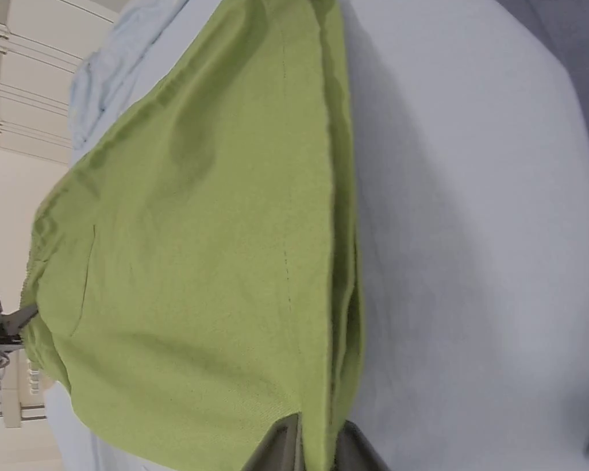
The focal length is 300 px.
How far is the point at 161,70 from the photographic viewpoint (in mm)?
350

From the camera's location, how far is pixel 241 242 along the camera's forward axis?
0.450ft

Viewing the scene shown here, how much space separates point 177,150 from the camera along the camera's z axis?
0.18 meters

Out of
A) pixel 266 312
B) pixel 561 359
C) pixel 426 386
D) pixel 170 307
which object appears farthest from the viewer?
pixel 170 307

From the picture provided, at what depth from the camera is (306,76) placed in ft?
0.40

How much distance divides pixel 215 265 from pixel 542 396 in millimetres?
142

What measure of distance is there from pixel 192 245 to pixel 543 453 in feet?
0.58

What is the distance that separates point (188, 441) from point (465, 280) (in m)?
0.16

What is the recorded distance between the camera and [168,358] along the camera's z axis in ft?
0.53

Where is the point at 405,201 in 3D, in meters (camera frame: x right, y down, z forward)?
(0.038, -0.012, 0.097)

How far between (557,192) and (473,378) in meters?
0.06

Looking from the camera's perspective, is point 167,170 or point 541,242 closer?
point 541,242

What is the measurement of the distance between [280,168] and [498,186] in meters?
0.09

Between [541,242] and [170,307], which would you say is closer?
[541,242]

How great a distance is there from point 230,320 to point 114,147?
22.7 centimetres

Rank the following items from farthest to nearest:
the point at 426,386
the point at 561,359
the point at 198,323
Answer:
the point at 198,323 → the point at 426,386 → the point at 561,359

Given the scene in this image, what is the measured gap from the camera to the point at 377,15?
124mm

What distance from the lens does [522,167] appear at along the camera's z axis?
73 millimetres

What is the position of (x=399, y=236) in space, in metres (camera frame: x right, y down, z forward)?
(0.035, 0.000, 0.096)

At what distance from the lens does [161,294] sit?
0.18m

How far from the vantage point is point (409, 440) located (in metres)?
0.08

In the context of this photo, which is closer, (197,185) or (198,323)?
(198,323)

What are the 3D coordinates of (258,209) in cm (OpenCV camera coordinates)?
(-1.6, -1.2, 13.4)
